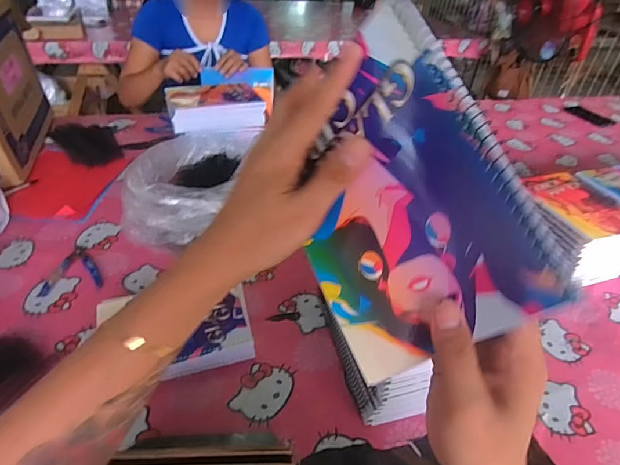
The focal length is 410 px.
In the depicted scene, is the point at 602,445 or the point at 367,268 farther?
the point at 602,445

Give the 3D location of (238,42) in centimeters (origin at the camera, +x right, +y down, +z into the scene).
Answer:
(-24.0, -64.1, 140.3)

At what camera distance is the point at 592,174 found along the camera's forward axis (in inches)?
33.50

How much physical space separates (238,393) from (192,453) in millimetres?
180

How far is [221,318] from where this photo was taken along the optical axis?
0.612m

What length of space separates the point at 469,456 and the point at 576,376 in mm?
492

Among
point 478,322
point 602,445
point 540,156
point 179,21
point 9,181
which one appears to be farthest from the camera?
point 179,21

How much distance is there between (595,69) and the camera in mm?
1914

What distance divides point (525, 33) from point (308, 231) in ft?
8.195

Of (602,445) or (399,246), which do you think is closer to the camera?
(399,246)

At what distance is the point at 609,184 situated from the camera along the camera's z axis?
2.705ft

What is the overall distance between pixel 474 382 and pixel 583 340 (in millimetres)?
560

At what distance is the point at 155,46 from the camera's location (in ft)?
4.378

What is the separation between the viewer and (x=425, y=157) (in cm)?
24.0

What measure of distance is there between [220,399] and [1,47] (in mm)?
951

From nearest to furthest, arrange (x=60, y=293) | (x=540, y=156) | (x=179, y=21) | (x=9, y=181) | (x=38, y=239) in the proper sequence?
(x=60, y=293), (x=38, y=239), (x=9, y=181), (x=540, y=156), (x=179, y=21)

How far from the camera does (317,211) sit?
0.833 feet

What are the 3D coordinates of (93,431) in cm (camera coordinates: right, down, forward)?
(-12.8, 11.8, 24.6)

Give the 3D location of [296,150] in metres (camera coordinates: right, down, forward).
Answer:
(-0.008, -0.052, 0.261)

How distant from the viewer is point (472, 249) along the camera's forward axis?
0.731ft

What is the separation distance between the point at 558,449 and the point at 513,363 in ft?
1.343

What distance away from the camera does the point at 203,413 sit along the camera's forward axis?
0.523 metres

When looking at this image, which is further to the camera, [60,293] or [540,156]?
[540,156]
